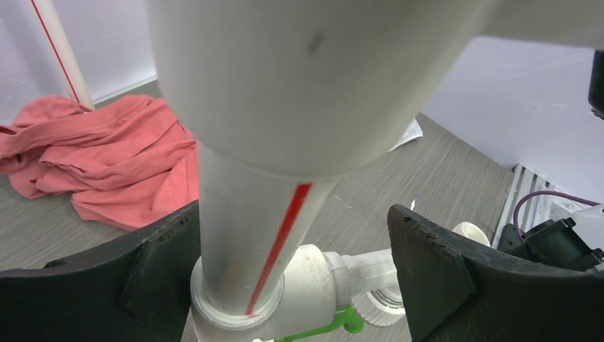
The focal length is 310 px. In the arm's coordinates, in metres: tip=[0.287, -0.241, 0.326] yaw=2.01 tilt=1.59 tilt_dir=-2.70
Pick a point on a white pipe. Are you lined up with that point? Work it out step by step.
White pipe: at (55, 35)
Going straight down, the gripper lands: below the image
Gap right in the image ~ -0.277 m
Gap up in the image ~ 0.280 m
Image right, in the arm's axes = (cos(yaw), sin(yaw)) = (cos(2.01), sin(2.01)) = (-0.425, 0.905)
Image up, in the arm's axes = (-sin(yaw), cos(yaw)) = (-0.905, -0.425)
Move = gap right * image right + gap up * image up = -0.277 * (-0.425, 0.905) + 0.280 * (-0.905, -0.425) = (-0.136, -0.370) m
Goal = tip + move = (0.287, -0.241) + (-0.136, -0.370) = (0.151, -0.611) m
Length of the move = sqrt((-0.136)**2 + (-0.370)**2) = 0.394 m
Lined up (within 0.02 m)? 0.394 >= 0.02, so no
